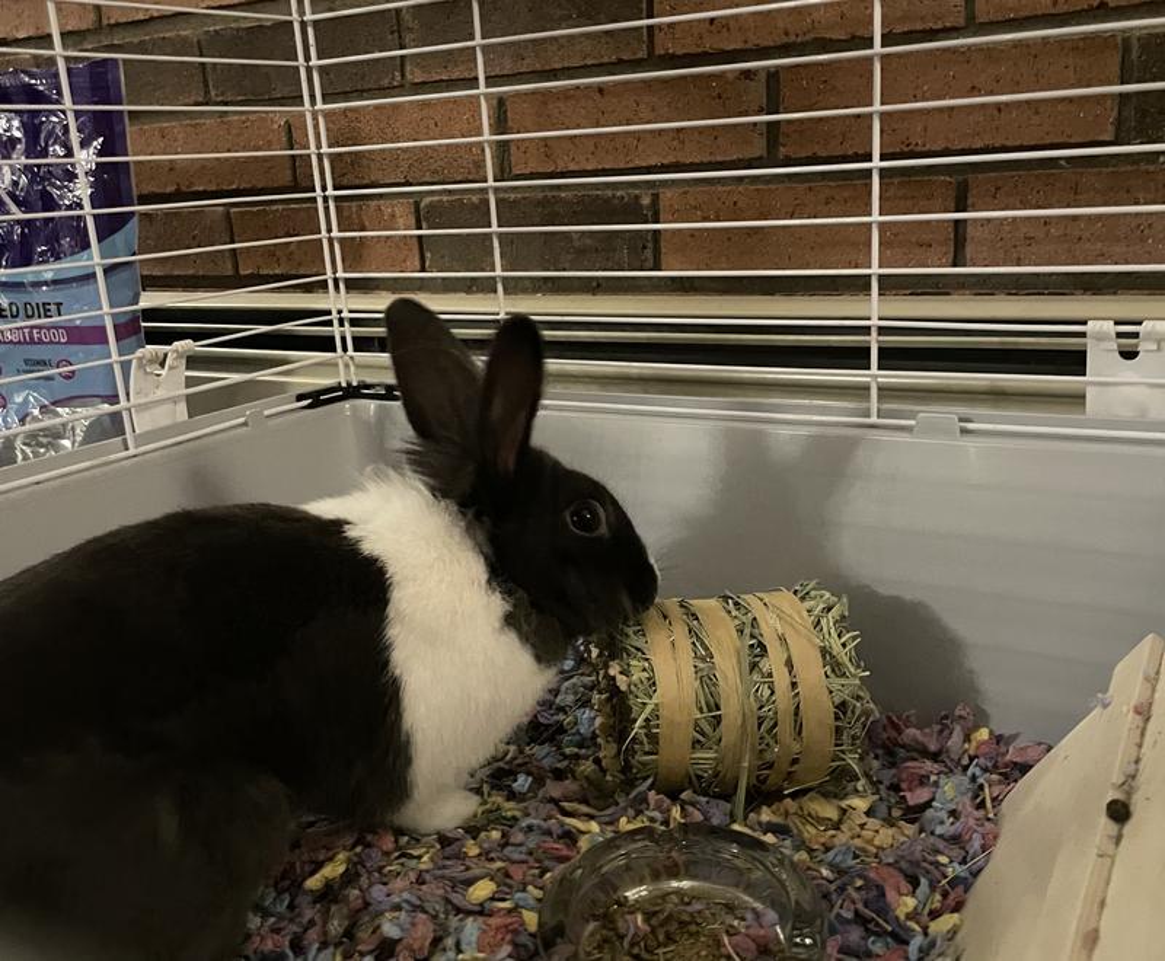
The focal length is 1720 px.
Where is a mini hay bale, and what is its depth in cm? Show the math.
Position in the image: (736, 693)
Endpoints: (599, 708), (864, 676)
Span in pixels = sqrt((864 - 599)^2 + (708 - 676)^2) = 267 px
Real span: about 12.4 cm
Distance from the camera = focal length * real span / span in pixels = 1720 * 12.4 / 267 = 79.9 cm
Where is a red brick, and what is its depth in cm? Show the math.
Position in the image: (956, 83)
Endpoints: (784, 109), (1119, 80)
Span in pixels = sqrt((1119 - 784)^2 + (109 - 80)^2) = 336 px
Real span: about 18.7 cm
Distance from the camera = focal length * real span / span in pixels = 1720 * 18.7 / 336 = 95.7 cm
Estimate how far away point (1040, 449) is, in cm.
81.6
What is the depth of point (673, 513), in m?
0.924
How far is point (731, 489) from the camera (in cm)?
90.3
